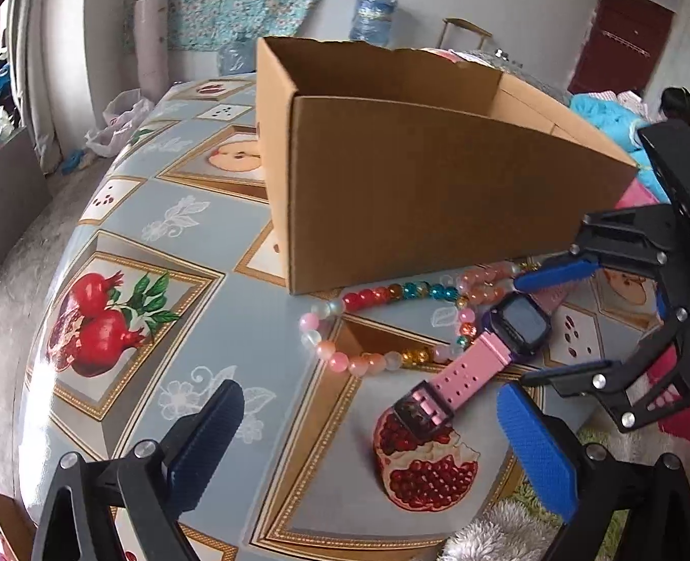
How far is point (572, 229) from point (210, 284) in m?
0.29

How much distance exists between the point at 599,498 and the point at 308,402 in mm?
131

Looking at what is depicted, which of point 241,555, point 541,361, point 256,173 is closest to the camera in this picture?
point 241,555

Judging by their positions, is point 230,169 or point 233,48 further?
point 233,48

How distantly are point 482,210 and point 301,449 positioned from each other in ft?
0.54

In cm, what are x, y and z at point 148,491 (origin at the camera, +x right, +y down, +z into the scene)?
(-4.5, 4.6, 4.8)

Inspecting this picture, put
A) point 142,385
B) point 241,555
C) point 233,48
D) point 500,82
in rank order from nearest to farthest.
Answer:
point 241,555 → point 142,385 → point 500,82 → point 233,48

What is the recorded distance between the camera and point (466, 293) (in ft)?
0.65

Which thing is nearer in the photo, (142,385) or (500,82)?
(142,385)

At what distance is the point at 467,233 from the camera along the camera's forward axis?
7.39 inches

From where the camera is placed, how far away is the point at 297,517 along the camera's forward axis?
0.358ft

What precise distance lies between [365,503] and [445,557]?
0.05 metres

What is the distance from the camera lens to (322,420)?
141 mm

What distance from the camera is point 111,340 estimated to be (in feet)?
0.49

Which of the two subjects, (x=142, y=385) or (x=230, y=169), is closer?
(x=142, y=385)

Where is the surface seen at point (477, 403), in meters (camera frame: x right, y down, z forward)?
(0.073, 0.068, 0.153)

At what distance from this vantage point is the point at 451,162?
0.453 ft

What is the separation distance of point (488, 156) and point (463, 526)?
0.613 feet

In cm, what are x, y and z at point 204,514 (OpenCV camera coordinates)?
(-6.7, 10.4, 10.3)

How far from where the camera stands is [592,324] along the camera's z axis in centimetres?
20.0

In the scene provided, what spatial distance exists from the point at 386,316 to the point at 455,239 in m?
0.07

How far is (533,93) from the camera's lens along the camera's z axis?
25.6cm

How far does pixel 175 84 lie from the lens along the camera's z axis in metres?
1.47
